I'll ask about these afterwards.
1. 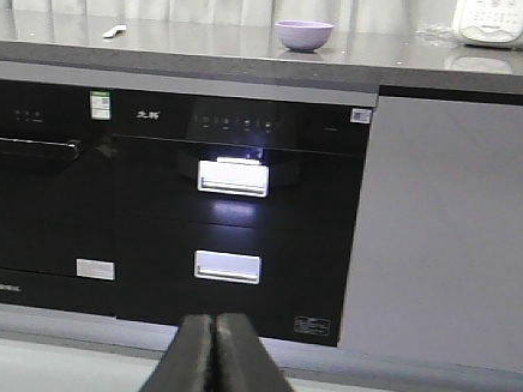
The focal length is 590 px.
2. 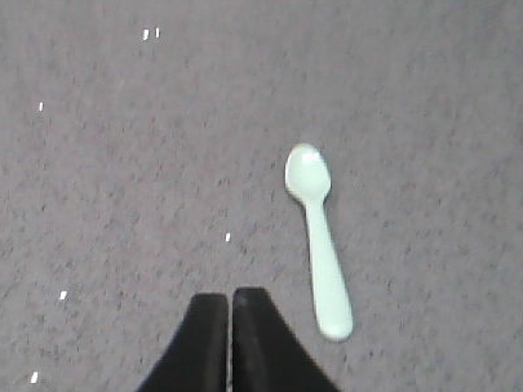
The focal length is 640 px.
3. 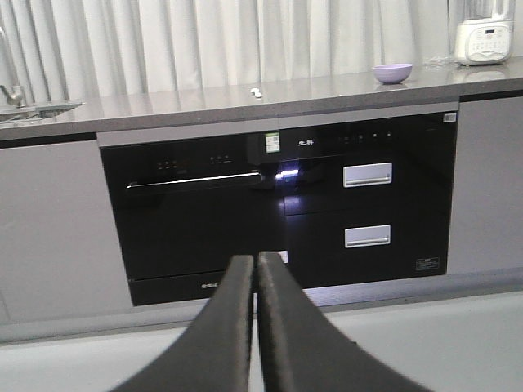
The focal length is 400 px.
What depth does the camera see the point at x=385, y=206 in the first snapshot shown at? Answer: 1.37m from the camera.
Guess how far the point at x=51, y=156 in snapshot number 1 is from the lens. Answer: That's 1.38m.
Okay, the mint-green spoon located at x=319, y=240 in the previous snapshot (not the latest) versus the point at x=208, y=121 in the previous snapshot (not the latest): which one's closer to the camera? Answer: The mint-green spoon located at x=319, y=240 in the previous snapshot (not the latest) is in front.
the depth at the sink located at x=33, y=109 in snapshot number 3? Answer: About 1.69m.
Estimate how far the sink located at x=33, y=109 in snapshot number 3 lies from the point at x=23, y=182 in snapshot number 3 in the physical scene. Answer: About 0.50m.
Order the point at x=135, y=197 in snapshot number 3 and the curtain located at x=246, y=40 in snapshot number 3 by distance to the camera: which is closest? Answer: The point at x=135, y=197 in snapshot number 3 sits closer.
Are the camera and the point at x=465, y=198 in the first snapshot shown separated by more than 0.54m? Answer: yes
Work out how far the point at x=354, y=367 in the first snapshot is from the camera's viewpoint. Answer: That's 1.55m.
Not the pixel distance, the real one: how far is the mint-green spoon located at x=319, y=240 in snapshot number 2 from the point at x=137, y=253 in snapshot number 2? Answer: Approximately 0.12m.
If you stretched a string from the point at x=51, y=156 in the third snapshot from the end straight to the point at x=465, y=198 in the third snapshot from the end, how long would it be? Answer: Straight line: 0.95m.
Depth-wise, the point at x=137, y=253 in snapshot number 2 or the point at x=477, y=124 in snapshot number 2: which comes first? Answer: The point at x=137, y=253 in snapshot number 2, I think.
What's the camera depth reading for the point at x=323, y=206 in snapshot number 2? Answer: I'd say 0.45m.
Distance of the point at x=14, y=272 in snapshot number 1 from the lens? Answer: About 1.53m.
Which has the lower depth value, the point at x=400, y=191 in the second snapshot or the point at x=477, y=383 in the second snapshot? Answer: The point at x=477, y=383 in the second snapshot, it seems.
